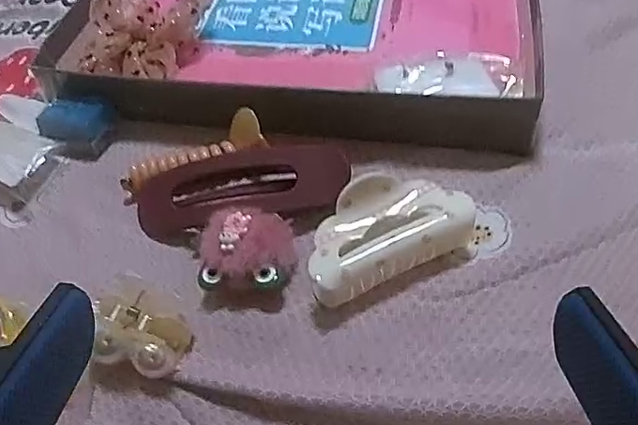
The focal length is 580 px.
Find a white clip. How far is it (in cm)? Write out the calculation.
Pixel: (388, 226)
Edge pixels: (311, 258), (463, 193)
Size in the image = √((463 − 311)² + (258 − 193)²) = 165 px
Physical size ≈ 7.1 cm
Distance from the camera = focal length × physical size / size in the image = 580 × 7.1 / 165 = 25.0 cm
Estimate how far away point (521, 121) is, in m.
0.275
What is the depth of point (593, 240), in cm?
24.0
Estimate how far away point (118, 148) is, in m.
0.319
